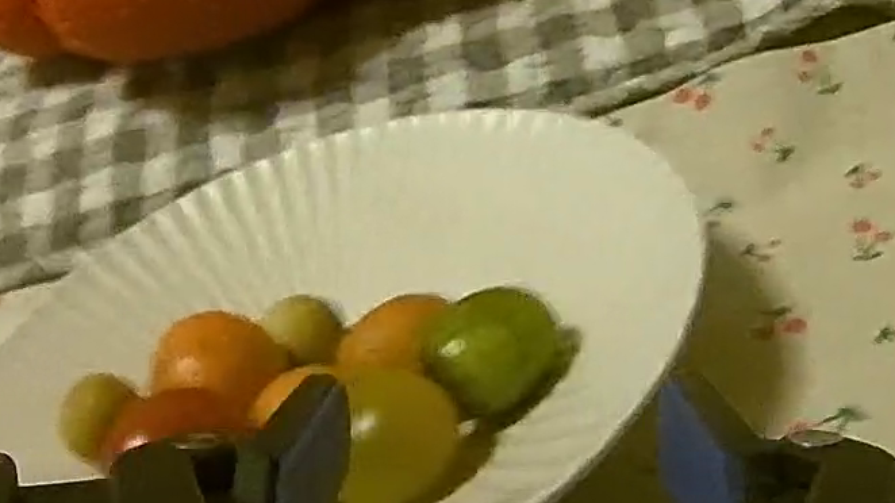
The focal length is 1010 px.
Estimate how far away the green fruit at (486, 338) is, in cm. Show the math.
Actual size ≈ 2.7 cm
Opposite edges: (458, 301), (531, 395)
Size in pixels = √((531 - 458)² + (395 - 301)²) = 119 px
Depth = focal length × actual size / size in pixels = 1010 × 2.7 / 119 = 22.9 cm
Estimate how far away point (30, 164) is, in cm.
41.0
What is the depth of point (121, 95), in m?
0.42
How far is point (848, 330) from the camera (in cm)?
24.2
